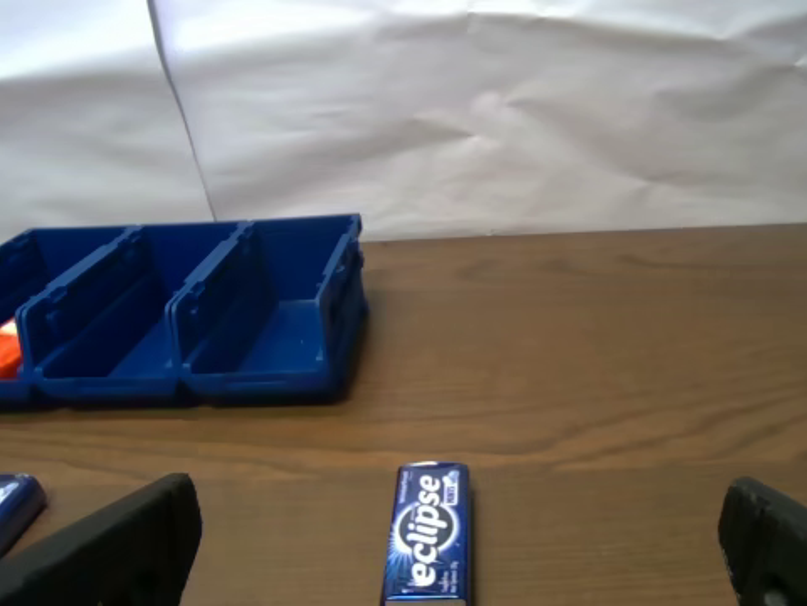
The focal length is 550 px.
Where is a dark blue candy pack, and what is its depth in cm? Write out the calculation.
Pixel: (427, 561)
Endpoints: (390, 532), (469, 534)
Size in the image = sqrt((469 - 390)^2 + (534 - 532)^2) = 79 px
Real size ≈ 3.7 cm
Depth = focal length * real size / size in the image = 550 * 3.7 / 79 = 25.8 cm
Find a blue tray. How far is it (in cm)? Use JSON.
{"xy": [210, 310], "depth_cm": 38.1}
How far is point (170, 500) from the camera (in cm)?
8.9
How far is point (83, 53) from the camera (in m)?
0.514
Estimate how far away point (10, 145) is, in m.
0.565
